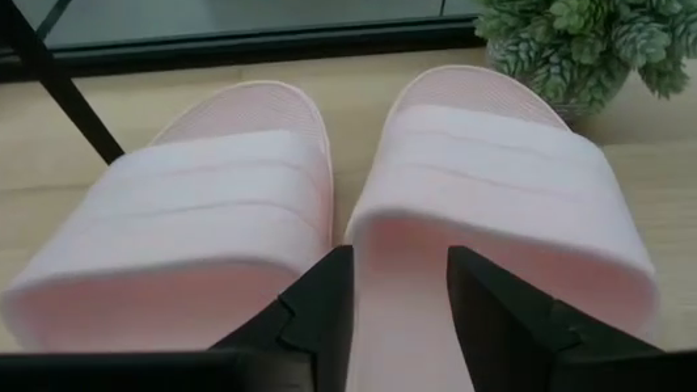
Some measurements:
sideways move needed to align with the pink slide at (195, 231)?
left by 6.3 centimeters
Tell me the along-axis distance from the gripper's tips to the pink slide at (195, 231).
2.2 centimeters
